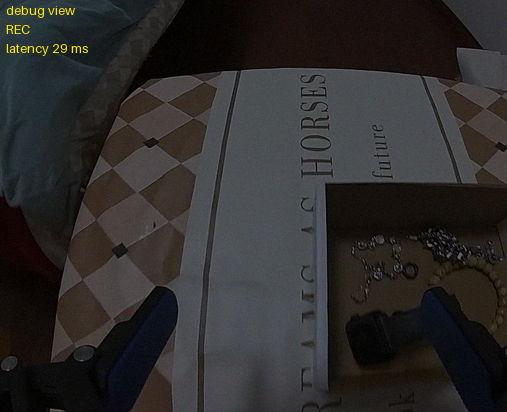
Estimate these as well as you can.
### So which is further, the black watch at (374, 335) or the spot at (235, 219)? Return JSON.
{"result": "spot at (235, 219)"}

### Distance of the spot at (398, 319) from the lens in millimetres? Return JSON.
{"result_mm": 153}

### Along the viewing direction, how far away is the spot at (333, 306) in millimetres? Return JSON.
{"result_mm": 210}

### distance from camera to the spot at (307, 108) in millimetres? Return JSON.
{"result_mm": 304}

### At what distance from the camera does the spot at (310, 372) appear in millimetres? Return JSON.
{"result_mm": 191}

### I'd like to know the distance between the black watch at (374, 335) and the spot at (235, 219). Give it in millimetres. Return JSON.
{"result_mm": 144}

